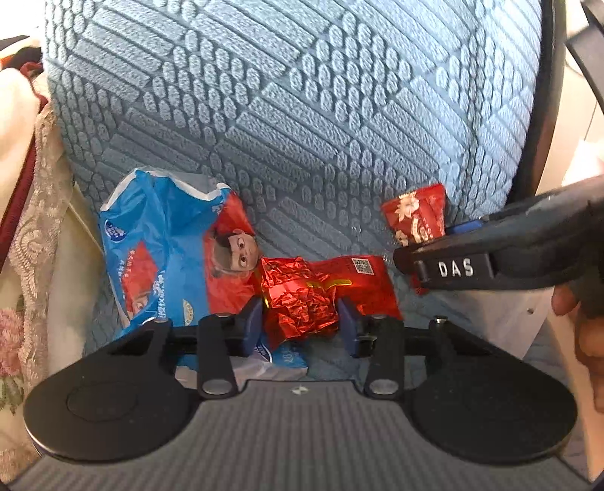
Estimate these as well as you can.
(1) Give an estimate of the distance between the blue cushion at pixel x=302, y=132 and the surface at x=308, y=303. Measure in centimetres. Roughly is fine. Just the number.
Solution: 10
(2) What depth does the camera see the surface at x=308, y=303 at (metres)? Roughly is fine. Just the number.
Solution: 0.15
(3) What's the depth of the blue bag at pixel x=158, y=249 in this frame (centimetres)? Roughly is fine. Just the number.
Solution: 15
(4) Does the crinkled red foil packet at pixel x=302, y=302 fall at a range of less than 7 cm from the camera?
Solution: No
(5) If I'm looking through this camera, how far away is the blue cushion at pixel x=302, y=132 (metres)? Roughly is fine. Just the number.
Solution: 0.17
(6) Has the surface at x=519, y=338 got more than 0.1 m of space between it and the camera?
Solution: Yes
